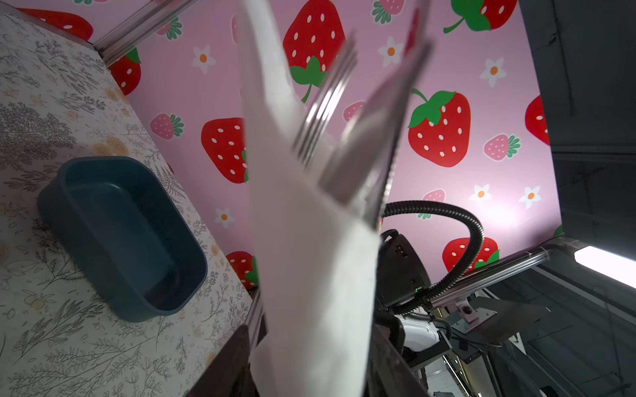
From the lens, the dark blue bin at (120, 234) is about 377 mm away.
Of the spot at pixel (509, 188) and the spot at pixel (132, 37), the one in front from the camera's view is the spot at pixel (132, 37).
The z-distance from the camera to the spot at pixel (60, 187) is 266 mm.
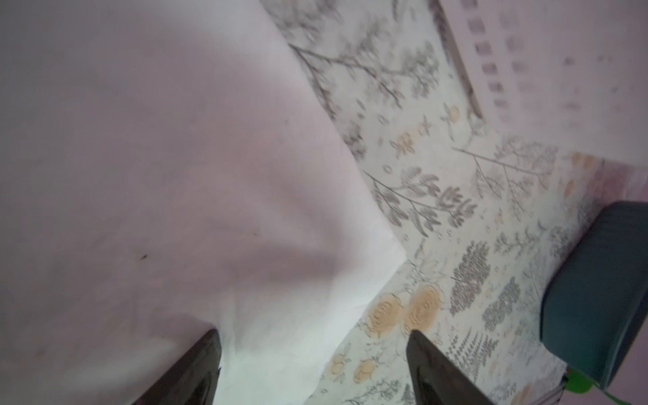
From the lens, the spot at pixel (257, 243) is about 95 mm away.
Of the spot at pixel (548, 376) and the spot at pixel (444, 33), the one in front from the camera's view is the spot at pixel (444, 33).
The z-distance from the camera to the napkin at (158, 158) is 73 mm.
